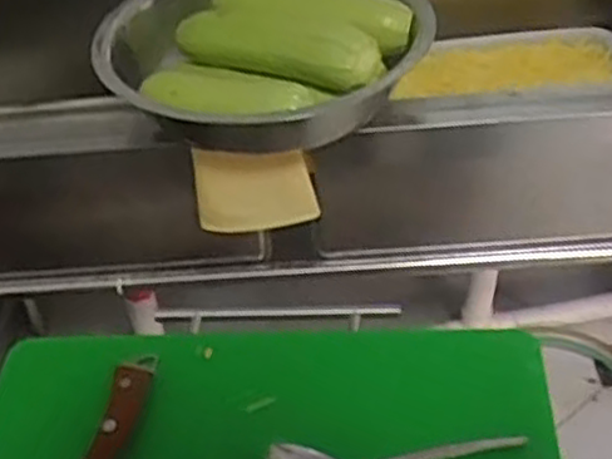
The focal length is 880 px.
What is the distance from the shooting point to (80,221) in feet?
3.86

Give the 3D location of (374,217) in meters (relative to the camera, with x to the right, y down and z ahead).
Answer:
(0.085, -0.014, 1.099)

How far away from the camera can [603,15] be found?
152.1 centimetres

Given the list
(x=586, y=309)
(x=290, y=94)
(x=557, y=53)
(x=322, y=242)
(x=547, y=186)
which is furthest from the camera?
(x=586, y=309)

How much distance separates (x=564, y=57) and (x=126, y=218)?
0.67 m

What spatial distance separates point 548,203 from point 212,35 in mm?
443

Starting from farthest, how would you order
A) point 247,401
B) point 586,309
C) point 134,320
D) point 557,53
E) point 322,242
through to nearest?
point 586,309 → point 134,320 → point 557,53 → point 322,242 → point 247,401

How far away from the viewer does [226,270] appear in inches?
46.06

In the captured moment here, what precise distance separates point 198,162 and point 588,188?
0.46m

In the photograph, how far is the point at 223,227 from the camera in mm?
981

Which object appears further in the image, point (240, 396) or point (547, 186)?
point (547, 186)

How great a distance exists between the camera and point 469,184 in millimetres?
1030

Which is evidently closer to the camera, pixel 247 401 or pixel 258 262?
pixel 247 401

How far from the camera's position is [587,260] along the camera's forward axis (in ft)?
3.81

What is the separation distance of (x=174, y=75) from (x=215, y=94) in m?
0.07

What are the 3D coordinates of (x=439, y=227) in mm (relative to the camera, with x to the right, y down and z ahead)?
(168, -1, 1110)

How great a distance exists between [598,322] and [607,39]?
705 mm

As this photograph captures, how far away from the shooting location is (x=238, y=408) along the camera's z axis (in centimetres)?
62.8

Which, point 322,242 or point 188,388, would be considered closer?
point 188,388

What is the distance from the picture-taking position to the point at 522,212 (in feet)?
3.57

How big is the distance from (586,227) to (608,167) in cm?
14.5

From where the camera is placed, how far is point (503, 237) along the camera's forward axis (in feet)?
3.70

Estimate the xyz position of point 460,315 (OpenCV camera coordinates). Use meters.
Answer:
(0.307, 0.171, 1.738)
